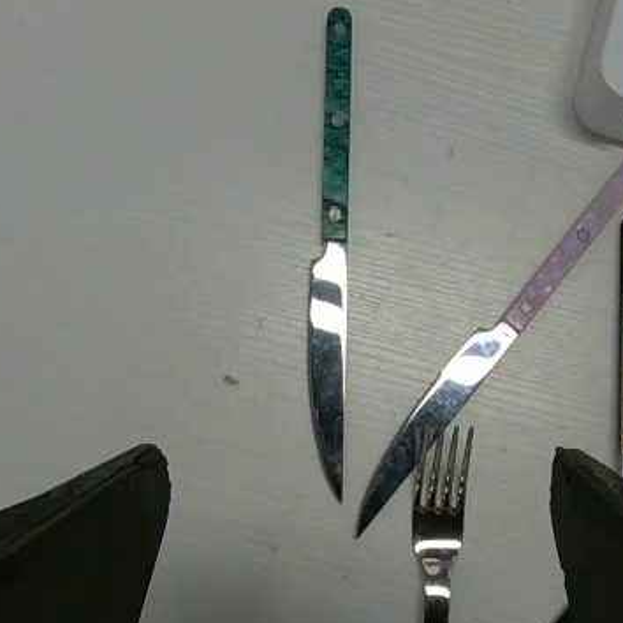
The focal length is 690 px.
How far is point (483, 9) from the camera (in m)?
0.344
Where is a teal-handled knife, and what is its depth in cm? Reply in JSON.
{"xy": [329, 268], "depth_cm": 32.5}
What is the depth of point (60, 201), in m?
0.320
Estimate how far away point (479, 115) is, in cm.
33.9
